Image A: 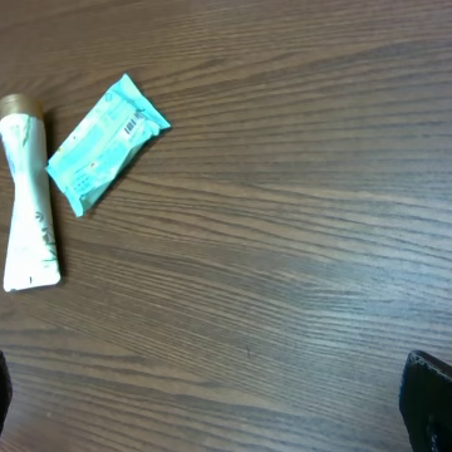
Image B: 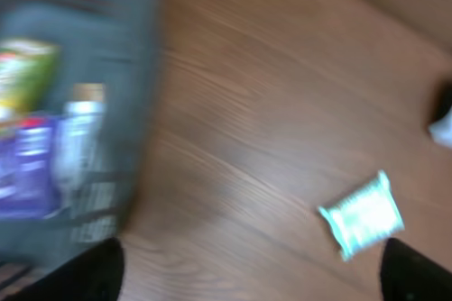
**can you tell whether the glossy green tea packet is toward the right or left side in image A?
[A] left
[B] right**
A

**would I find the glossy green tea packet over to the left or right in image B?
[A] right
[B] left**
A

